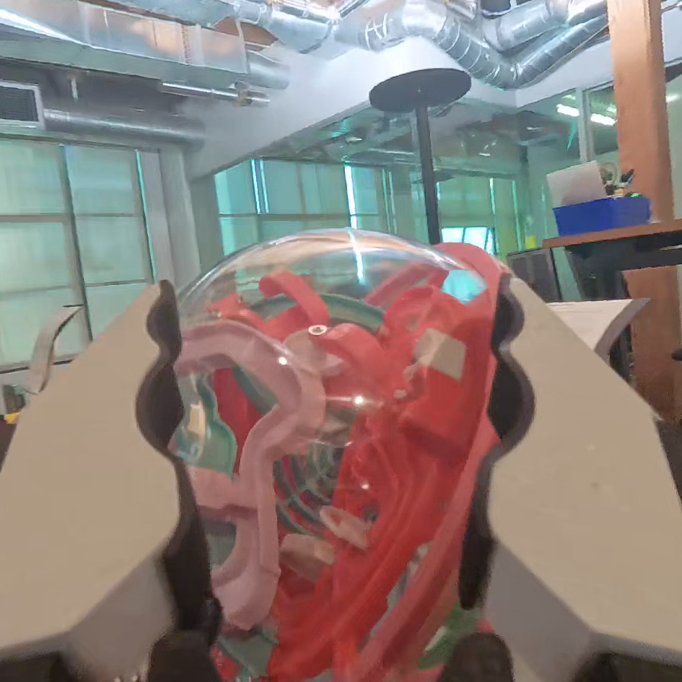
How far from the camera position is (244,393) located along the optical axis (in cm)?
15.6

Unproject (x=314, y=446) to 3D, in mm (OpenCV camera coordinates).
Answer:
(-7, 27, 149)

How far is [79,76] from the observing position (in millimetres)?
4865

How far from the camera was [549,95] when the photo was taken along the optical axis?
4.408m

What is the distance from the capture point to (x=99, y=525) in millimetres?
72

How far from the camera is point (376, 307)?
0.528 feet

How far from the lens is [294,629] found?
0.144m

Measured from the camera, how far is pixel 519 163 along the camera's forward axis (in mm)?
4798

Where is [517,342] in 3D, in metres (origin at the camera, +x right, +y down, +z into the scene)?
(0.032, 0.000, 0.108)

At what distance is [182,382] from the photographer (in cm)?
16.0

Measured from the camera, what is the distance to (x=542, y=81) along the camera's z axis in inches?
174.35
